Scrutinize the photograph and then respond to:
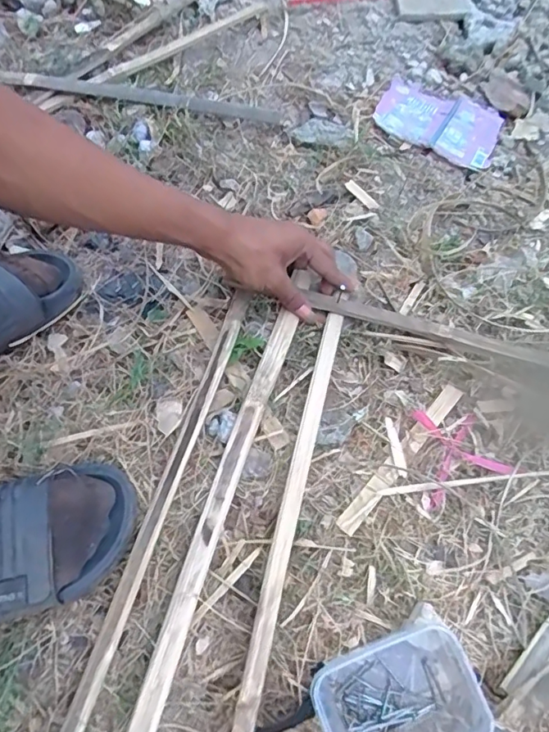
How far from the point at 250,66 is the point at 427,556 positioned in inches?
25.34

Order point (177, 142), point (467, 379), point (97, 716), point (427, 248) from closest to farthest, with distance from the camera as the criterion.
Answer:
1. point (97, 716)
2. point (467, 379)
3. point (427, 248)
4. point (177, 142)

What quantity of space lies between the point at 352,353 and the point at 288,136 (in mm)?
314

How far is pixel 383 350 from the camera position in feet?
1.648

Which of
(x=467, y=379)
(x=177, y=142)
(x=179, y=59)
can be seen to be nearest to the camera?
(x=467, y=379)

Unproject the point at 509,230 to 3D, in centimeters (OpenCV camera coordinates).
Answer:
(26.5, -15.3, 58.5)

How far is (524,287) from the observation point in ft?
1.792

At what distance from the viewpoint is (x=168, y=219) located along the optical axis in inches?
16.17

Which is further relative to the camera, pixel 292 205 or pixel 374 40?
pixel 374 40

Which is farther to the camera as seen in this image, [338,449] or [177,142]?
[177,142]

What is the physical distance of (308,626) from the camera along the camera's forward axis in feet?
1.328

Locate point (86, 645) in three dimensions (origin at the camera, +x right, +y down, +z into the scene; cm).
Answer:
(-14.7, 21.9, 40.6)

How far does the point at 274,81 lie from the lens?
694mm

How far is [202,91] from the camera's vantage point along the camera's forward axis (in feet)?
2.226

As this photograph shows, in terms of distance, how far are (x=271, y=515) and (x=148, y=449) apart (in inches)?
4.96

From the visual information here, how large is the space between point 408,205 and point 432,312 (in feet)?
0.474

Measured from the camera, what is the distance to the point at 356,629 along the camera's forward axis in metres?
0.409

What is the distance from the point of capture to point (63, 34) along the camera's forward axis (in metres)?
0.709

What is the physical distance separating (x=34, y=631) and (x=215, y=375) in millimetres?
254

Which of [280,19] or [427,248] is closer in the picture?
[427,248]

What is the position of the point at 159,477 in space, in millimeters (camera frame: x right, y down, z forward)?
(-101, 98, 456)

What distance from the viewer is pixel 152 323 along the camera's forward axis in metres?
0.529

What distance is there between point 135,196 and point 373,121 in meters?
0.396
